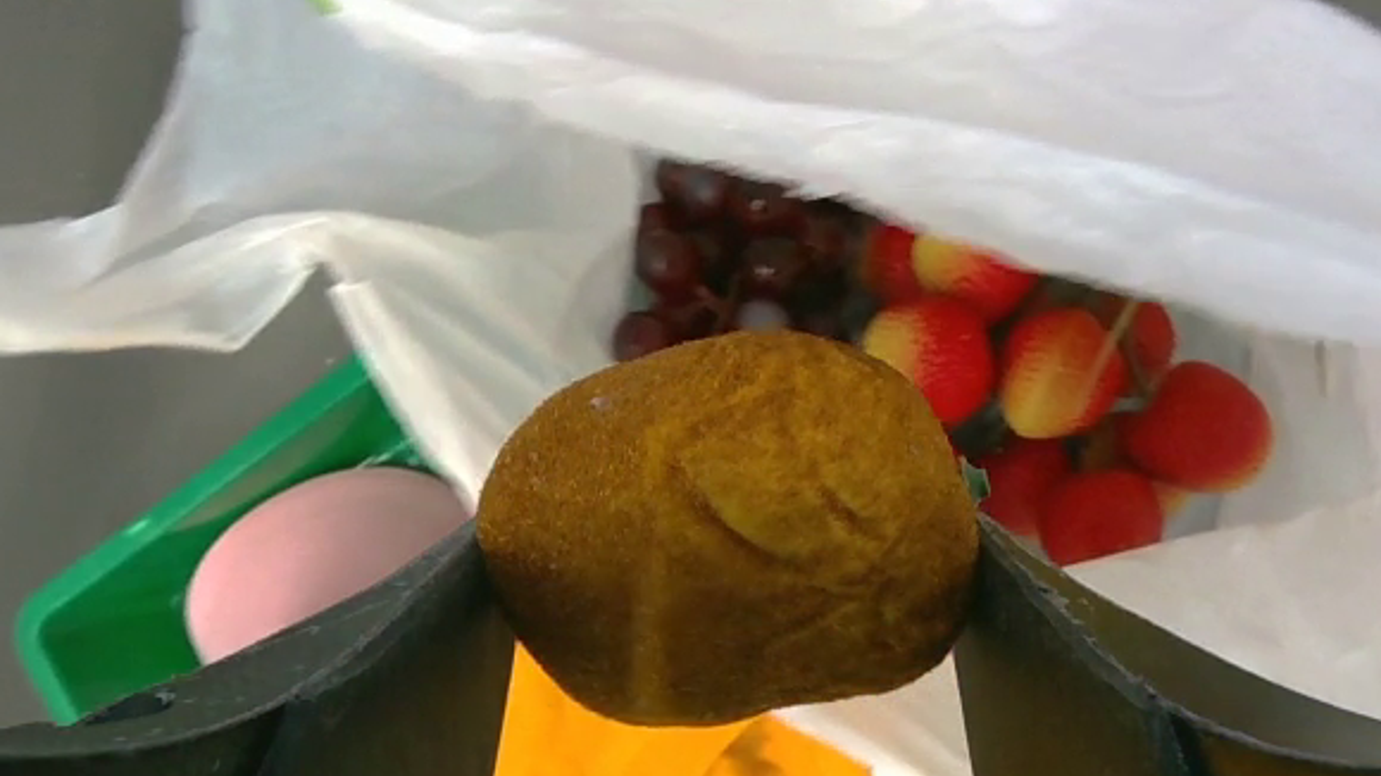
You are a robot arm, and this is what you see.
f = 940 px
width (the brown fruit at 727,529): 2.4 inches
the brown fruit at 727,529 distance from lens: 4.3 inches
